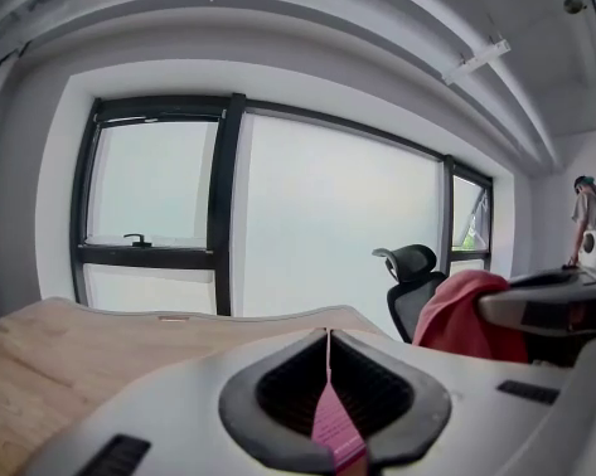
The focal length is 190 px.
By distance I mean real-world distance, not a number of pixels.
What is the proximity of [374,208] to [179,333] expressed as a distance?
4.037 ft

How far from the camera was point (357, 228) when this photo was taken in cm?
119.1

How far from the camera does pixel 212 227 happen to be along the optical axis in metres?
0.933

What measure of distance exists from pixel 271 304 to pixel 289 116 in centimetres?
113.1

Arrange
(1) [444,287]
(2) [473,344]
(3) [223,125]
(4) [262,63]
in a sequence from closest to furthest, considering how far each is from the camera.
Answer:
1. (2) [473,344]
2. (1) [444,287]
3. (4) [262,63]
4. (3) [223,125]

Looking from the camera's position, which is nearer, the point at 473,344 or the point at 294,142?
the point at 473,344

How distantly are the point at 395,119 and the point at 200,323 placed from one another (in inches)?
56.31

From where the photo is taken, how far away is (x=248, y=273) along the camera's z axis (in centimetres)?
107.9

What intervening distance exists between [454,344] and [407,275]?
505 mm

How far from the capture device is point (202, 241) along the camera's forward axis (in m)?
1.012

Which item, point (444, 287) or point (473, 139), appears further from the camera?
point (473, 139)

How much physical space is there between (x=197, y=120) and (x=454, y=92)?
159.3cm

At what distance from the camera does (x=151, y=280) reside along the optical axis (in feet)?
3.076

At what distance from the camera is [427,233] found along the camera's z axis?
1.323 metres

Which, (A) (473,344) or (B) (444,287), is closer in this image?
(A) (473,344)

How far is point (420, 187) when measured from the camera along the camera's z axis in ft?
4.228

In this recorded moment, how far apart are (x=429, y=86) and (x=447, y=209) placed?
0.961 metres

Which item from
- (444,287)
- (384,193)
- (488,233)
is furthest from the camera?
(488,233)

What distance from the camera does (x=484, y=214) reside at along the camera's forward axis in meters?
1.487

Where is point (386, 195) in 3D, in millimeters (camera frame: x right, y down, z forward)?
(614, -300, 1226)

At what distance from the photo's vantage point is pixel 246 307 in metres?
1.084

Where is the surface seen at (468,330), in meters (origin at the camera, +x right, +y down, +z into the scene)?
(0.136, 0.078, 0.110)

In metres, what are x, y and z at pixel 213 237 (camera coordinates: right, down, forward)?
(-0.424, -0.003, 0.934)
